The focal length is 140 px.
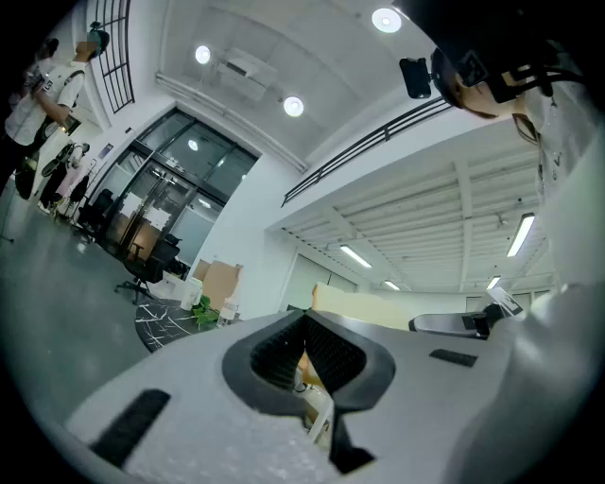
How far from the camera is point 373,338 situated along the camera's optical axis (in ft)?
0.205

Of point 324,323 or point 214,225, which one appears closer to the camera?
point 324,323

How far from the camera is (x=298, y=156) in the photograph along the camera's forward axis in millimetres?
4314

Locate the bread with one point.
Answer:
[364,306]

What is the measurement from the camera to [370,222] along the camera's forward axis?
2.555m

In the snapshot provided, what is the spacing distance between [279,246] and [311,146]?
318.9 centimetres

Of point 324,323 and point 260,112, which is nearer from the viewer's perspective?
point 324,323

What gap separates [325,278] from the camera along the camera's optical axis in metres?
4.901

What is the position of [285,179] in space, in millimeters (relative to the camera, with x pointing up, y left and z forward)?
(1975, 555, 4348)

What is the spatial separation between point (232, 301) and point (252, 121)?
5007mm

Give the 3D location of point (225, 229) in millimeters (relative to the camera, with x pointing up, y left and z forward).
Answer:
(280, 1905, 3242)

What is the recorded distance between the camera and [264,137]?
3642mm

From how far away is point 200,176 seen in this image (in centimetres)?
318.9

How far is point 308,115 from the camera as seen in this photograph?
3150 millimetres

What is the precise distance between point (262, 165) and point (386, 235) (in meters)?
3.883

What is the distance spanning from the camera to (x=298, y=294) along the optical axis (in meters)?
4.194

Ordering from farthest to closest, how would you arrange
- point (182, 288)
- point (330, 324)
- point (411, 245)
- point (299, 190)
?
point (299, 190)
point (411, 245)
point (182, 288)
point (330, 324)

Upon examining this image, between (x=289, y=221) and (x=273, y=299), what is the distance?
85.87 inches
